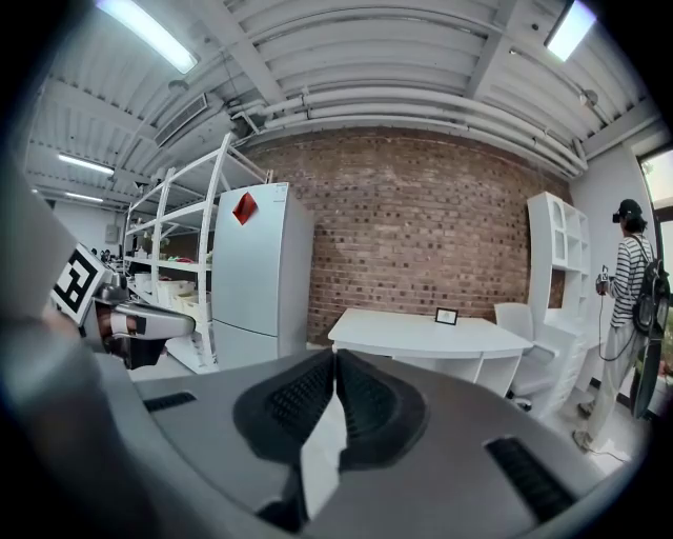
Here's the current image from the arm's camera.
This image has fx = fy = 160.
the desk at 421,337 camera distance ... 812 millimetres
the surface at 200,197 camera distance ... 1605 millimetres
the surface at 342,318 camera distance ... 1070 millimetres
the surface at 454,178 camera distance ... 1168 millimetres
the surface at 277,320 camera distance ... 810 millimetres
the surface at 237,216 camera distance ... 813 millimetres
